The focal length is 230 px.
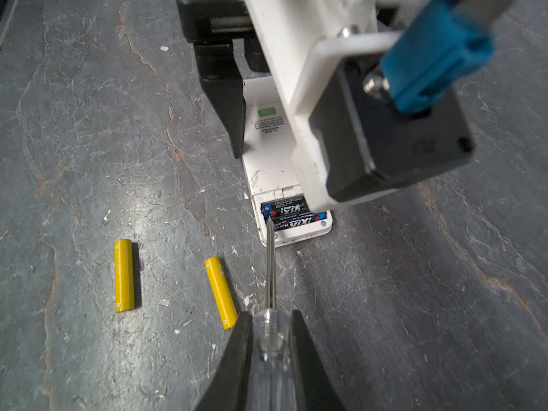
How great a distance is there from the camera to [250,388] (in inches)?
2.43

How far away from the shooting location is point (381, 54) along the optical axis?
0.212 feet

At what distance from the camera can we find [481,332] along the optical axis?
6.53 inches

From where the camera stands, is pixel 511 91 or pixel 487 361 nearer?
pixel 487 361

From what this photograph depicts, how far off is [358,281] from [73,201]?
219mm

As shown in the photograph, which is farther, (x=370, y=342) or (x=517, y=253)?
(x=517, y=253)

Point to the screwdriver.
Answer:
(270, 270)

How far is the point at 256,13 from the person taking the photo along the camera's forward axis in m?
0.08

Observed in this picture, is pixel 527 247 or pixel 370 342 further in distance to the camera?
pixel 527 247

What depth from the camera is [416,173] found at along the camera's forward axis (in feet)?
0.21

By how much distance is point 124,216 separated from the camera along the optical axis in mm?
172

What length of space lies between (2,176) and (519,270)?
40.4 cm

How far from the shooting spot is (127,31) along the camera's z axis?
23.1cm

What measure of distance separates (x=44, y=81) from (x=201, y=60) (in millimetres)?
200

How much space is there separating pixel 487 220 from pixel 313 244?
0.15m

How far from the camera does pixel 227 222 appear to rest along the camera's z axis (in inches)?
6.95

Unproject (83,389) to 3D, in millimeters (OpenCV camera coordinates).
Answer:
(-113, 102, 139)

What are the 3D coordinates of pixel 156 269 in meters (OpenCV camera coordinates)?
(-0.083, 0.042, 0.162)
